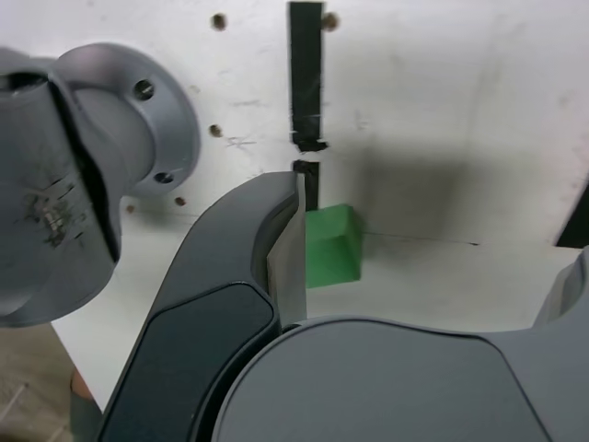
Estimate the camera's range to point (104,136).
It's roughly 0.19 metres from the lens.
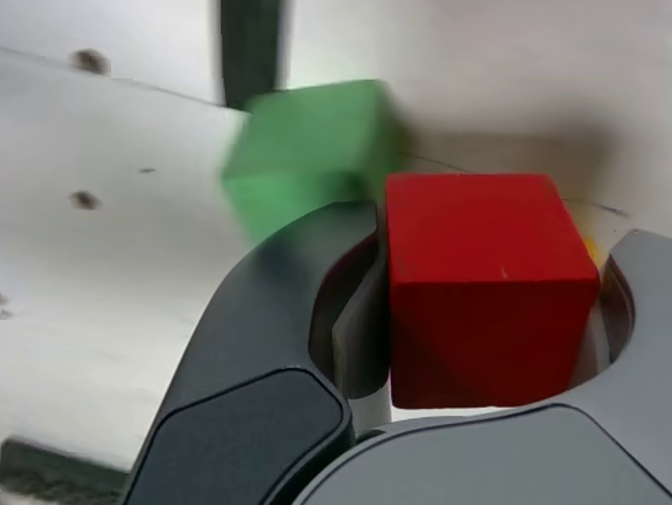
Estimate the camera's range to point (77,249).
It's roughly 0.24 metres from the lens.
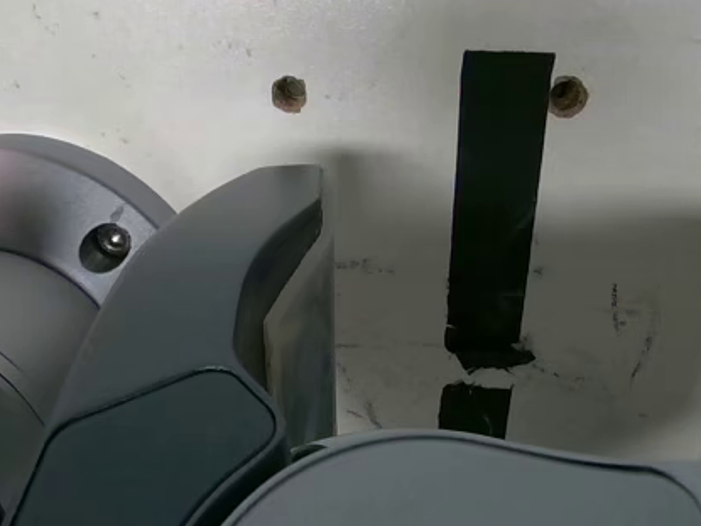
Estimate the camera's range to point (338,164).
It's roughly 0.17 metres from the lens.
